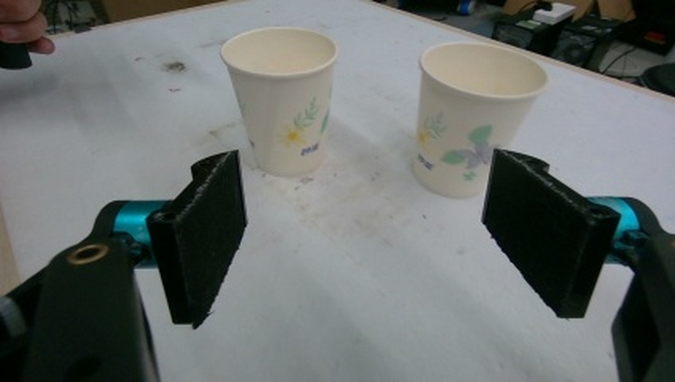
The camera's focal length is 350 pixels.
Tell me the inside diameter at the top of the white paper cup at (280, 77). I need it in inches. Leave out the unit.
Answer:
2.5
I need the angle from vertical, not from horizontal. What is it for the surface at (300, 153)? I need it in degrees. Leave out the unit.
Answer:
7
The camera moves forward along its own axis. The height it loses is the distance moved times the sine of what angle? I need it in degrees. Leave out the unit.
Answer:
43
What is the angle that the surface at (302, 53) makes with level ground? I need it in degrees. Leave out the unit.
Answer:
74
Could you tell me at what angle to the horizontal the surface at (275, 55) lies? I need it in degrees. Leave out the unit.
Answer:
71
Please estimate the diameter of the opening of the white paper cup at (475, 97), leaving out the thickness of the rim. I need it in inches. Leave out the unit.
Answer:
2.6
